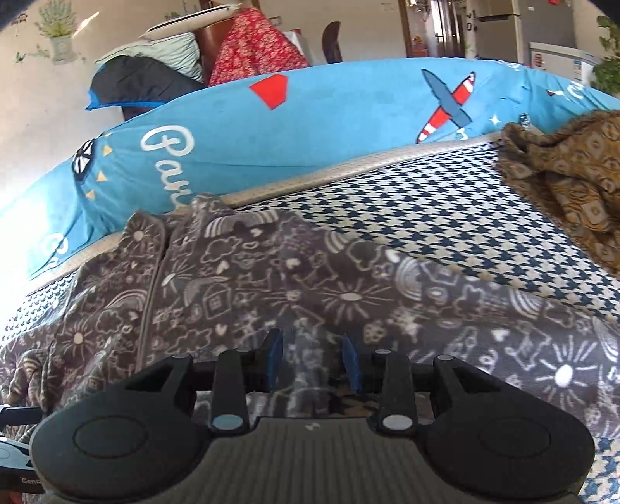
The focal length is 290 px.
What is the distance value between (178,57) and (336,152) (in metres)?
1.035

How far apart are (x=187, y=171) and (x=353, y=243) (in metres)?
0.284

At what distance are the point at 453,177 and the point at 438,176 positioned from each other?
0.021 m

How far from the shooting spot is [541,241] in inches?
9.28

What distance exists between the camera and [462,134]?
16.97 inches

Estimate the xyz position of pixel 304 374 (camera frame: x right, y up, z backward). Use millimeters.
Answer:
(-4, -66, -173)

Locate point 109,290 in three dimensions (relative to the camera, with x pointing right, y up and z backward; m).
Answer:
(-0.240, -0.025, -0.282)

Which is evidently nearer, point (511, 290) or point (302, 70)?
point (511, 290)

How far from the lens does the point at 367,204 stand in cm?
33.6

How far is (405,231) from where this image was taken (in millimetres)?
288

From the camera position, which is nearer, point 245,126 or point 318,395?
point 318,395

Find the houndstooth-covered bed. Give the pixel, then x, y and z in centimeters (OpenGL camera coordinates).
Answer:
(445,216), at (14.8, 5.8, -29.3)

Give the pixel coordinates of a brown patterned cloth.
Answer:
[570,174]

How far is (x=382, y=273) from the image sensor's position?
23.8 centimetres

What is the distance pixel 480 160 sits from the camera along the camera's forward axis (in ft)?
1.255

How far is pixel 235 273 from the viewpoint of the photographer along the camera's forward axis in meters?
0.269

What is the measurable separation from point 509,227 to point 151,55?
136.6 centimetres

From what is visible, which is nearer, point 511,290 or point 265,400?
point 265,400

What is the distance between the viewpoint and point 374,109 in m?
0.399
